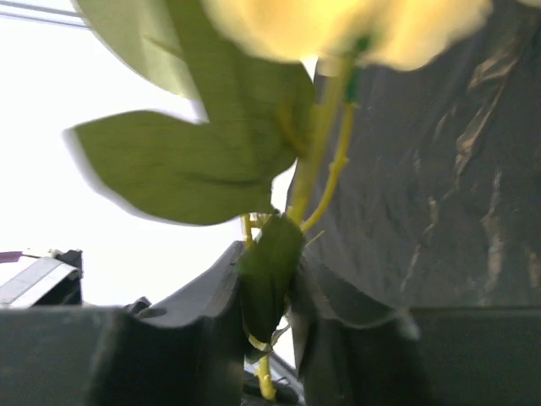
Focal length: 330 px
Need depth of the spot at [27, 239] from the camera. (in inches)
24.5 in, roughly.
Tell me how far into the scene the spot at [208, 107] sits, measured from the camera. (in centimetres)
9.7 cm or so.
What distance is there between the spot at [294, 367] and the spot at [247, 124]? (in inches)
Approximately 21.5 in.
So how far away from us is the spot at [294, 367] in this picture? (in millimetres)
That's 556 mm.
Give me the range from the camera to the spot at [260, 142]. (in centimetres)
Roughly 10.5 cm.
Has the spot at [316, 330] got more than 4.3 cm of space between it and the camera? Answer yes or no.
yes
